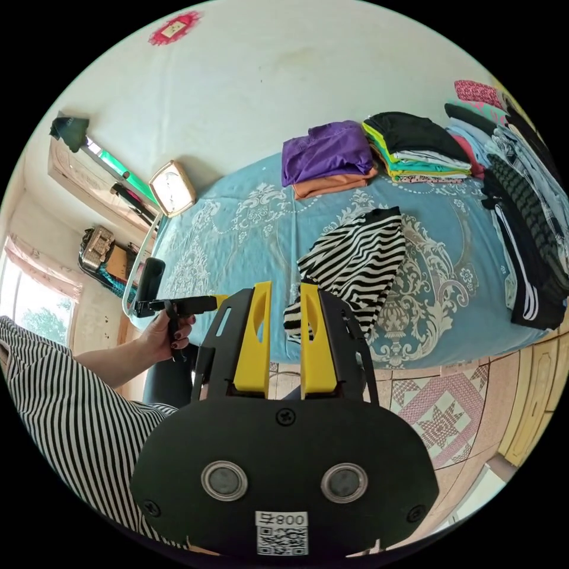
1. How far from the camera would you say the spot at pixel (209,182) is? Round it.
91 cm
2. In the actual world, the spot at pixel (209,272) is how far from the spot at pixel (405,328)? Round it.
61 cm
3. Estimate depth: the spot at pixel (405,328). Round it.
27 cm
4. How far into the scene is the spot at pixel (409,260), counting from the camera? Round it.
31 cm
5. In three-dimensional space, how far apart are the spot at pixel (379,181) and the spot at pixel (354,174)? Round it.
9 cm
